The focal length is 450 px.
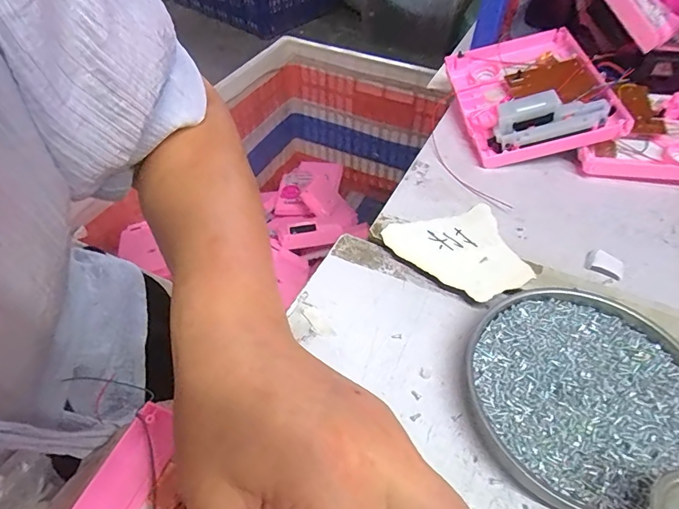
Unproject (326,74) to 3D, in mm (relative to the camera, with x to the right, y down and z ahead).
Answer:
(-36, -494, 1224)

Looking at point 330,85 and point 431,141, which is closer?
point 431,141

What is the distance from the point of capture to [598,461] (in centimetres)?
24.1

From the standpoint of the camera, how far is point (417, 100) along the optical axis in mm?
1126

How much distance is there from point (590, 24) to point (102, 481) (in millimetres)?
589

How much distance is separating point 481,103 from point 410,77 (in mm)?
713

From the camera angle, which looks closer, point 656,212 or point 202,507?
point 202,507

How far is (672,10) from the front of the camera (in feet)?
1.573

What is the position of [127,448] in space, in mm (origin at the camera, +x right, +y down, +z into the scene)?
(-102, 93, 214)

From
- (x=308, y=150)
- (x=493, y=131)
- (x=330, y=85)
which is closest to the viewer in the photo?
(x=493, y=131)

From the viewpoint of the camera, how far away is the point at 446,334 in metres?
0.306

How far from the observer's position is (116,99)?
233mm

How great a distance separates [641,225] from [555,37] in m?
0.245

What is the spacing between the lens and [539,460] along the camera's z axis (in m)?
0.243

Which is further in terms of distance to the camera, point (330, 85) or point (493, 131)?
point (330, 85)

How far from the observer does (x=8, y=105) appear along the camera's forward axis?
201mm

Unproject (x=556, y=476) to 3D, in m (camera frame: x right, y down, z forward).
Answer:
(0.115, 0.118, 0.237)

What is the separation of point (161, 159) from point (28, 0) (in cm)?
10.9

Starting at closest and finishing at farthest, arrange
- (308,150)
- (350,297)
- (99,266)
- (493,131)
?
1. (350,297)
2. (99,266)
3. (493,131)
4. (308,150)

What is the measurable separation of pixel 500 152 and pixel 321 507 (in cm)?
36.4

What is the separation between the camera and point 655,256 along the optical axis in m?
0.348

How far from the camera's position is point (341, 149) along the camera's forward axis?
53.54 inches

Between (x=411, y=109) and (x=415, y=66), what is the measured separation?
10.8 cm
